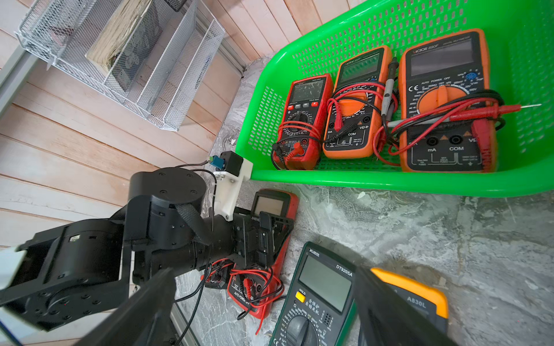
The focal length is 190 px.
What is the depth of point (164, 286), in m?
0.085
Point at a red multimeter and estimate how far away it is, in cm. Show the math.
Position in the image: (304, 114)
Edge pixels: (282, 116), (324, 124)
Size in the image = √((324 - 282)² + (124 - 116)²) = 43 px
True size ≈ 8.0 cm
Distance from the camera = focal length · true size / size in the image = 190 · 8.0 / 43 = 35.3 cm
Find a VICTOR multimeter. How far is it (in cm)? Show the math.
Position in the image: (318, 312)
Edge pixels: (288, 293), (354, 316)
Size in the image = √((354 - 288)² + (316 - 293)²) = 70 px
True size ≈ 8.7 cm
Distance from the camera = focal length · true size / size in the image = 190 · 8.7 / 70 = 23.6 cm
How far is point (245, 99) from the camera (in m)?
0.619
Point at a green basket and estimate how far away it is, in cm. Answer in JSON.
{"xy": [395, 23], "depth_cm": 28.6}
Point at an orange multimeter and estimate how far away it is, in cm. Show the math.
Position in the image: (353, 126)
Edge pixels: (347, 158), (365, 52)
Size in the image = √((365 - 347)² + (158 - 52)²) = 108 px
True size ≈ 17.3 cm
Distance from the camera = focal length · true size / size in the image = 190 · 17.3 / 108 = 30.4 cm
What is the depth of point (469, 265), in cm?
19.5
